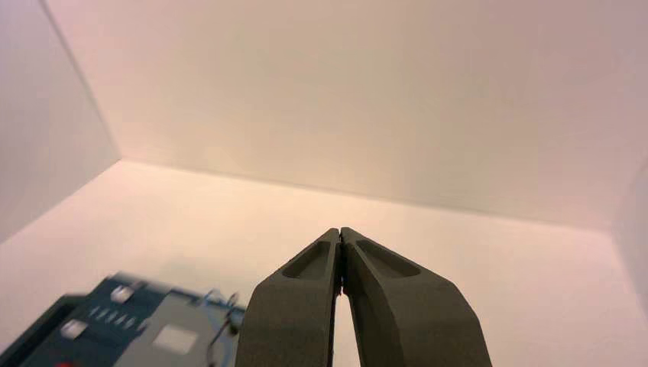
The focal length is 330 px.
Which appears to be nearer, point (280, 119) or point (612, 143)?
point (612, 143)

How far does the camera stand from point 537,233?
1.861 ft

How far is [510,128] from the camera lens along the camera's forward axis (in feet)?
1.69

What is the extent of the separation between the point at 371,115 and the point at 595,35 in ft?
1.04

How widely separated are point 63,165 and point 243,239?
0.50 metres

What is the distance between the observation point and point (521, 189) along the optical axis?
568 millimetres

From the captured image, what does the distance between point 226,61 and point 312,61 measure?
171 millimetres

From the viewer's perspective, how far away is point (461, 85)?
0.50 m

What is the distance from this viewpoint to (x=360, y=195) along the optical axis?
27.08 inches

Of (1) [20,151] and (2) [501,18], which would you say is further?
(1) [20,151]

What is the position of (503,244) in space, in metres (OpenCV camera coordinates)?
(0.313, 0.103, 0.555)

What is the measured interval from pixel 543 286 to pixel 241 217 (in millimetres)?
536

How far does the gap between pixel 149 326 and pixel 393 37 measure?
0.52 meters

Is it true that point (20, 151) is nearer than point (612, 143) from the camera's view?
No

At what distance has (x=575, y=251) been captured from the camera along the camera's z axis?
0.53 metres

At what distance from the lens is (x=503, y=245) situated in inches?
21.78

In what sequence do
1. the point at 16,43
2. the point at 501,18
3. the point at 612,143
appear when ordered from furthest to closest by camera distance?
1. the point at 16,43
2. the point at 612,143
3. the point at 501,18

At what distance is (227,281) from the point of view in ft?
1.77

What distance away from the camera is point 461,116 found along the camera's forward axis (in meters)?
0.53

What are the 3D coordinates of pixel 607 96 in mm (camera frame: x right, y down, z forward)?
(402, -124, 453)

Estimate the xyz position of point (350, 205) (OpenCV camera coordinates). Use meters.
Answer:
(0.058, 0.042, 0.666)

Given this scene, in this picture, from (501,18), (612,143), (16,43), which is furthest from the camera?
(16,43)

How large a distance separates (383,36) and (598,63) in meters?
0.29
